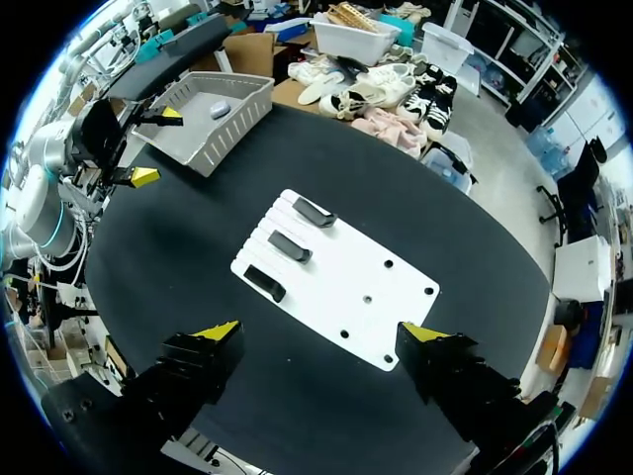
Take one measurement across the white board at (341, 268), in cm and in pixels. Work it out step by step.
Real size ≈ 15.9 cm
Edge pixels: (306, 325), (363, 235)
Size in pixels = √((363 − 306)² + (325 − 235)²) = 107 px
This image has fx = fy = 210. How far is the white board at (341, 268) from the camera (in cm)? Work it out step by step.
Depth = focal length × real size / size in pixels = 210 × 15.9 / 107 = 31.2 cm
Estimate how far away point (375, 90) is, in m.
0.59
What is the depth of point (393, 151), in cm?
35.4
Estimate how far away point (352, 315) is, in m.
0.29
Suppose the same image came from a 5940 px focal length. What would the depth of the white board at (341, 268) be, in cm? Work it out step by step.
Depth = focal length × real size / size in pixels = 5940 × 15.9 / 107 = 882.7 cm
